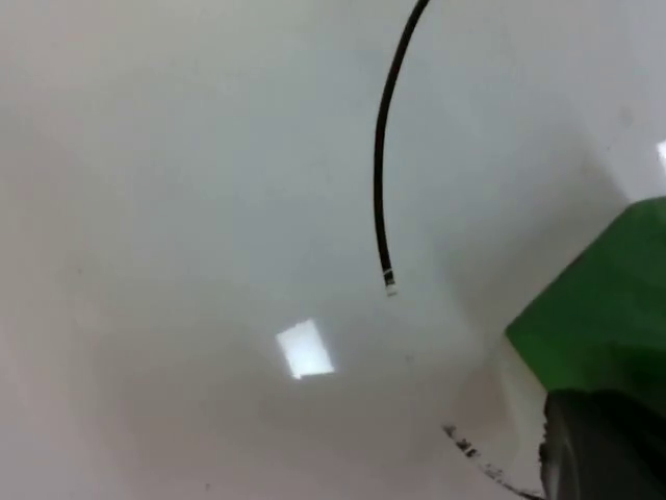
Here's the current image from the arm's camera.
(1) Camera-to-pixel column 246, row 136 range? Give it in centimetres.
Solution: Roughly 12.9 cm.
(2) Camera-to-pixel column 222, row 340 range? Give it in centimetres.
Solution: Roughly 12.5 cm.
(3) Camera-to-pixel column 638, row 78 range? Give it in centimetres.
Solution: Roughly 16.2 cm.
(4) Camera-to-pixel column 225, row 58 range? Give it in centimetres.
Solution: Roughly 12.9 cm.
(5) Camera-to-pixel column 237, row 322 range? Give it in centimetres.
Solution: Roughly 12.6 cm.
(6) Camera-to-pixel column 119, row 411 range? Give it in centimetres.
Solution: Roughly 11.8 cm.
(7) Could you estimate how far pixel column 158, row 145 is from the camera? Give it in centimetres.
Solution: It's 12.3 cm away.
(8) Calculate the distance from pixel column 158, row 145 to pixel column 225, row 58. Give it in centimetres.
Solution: I get 2.2 cm.
